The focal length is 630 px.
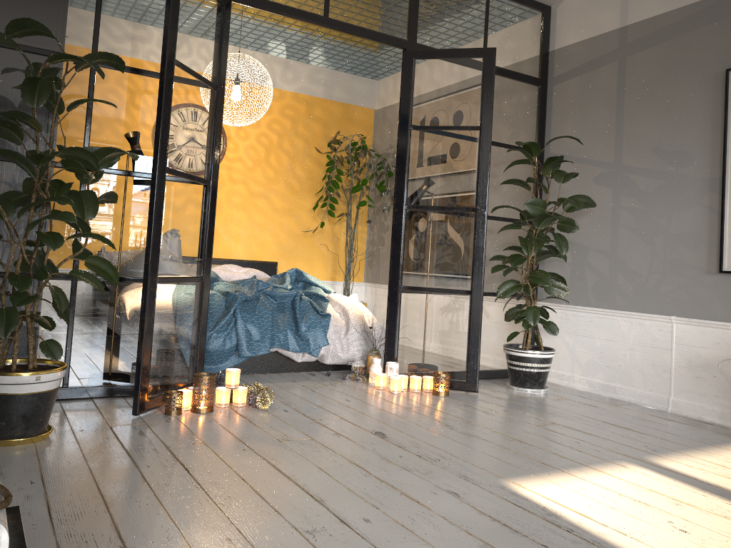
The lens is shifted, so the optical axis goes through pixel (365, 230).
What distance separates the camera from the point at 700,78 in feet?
13.1

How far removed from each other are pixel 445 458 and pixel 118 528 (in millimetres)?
1369

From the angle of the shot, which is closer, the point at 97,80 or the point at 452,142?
the point at 97,80

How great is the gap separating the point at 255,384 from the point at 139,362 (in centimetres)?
73

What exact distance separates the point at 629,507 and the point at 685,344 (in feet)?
6.63

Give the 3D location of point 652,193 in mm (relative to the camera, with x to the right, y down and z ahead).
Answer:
(1922, -253, 4224)

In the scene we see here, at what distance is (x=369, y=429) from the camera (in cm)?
307

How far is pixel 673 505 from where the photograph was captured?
2292 mm

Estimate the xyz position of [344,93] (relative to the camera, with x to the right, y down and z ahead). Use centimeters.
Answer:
(-24, -156, 721)

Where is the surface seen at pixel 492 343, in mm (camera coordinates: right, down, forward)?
(967, 856, 4794)

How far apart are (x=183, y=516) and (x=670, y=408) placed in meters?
3.22

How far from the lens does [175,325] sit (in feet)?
11.0

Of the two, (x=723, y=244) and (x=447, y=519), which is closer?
(x=447, y=519)

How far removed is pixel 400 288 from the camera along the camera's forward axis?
431 centimetres

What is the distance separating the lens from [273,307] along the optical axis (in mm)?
4528

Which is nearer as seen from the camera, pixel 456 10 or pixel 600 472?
pixel 600 472

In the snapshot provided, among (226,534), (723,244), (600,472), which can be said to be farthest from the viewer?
(723,244)

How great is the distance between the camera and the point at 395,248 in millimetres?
4334

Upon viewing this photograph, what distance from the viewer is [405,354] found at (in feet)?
14.0

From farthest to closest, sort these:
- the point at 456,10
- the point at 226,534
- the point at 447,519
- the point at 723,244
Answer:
the point at 456,10, the point at 723,244, the point at 447,519, the point at 226,534

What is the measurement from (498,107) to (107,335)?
126 inches

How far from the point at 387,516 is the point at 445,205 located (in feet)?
8.35

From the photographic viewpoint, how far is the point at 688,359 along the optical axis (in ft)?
12.8
